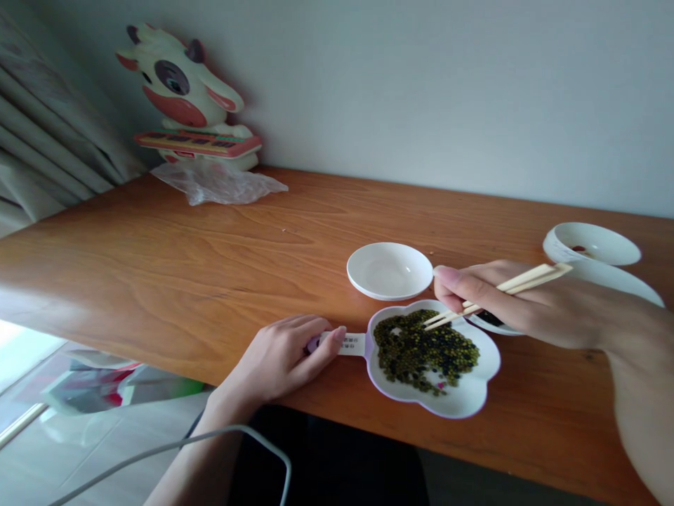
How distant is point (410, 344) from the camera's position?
259mm

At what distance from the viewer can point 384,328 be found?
10.92 inches

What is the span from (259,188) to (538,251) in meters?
0.59

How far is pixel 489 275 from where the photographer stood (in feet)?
0.49

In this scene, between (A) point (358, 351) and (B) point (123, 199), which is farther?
(B) point (123, 199)

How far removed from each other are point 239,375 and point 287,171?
0.61 m

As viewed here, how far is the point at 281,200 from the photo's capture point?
1.680 ft

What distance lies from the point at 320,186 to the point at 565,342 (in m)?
0.54

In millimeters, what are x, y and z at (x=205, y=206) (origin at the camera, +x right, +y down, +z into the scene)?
(-288, -136, 510)

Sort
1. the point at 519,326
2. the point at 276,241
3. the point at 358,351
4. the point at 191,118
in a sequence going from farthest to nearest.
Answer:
the point at 191,118 → the point at 276,241 → the point at 358,351 → the point at 519,326

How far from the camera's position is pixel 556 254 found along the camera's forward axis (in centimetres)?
31.9

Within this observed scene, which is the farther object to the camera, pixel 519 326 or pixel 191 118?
pixel 191 118

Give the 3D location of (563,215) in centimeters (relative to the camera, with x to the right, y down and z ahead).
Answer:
(49.6, -11.0, 43.4)

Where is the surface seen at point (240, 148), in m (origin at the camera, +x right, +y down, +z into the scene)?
(-0.210, -0.306, 0.505)

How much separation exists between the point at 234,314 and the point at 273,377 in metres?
0.14

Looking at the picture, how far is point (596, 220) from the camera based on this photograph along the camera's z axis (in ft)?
1.37

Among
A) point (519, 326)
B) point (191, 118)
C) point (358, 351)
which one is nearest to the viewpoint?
point (519, 326)

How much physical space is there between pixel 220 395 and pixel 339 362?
122 millimetres

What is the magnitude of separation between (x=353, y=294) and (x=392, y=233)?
18.0 cm

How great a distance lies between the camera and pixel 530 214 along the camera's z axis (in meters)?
0.44

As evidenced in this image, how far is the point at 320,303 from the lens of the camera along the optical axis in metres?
0.32

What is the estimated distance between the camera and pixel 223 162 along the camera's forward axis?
1.718ft
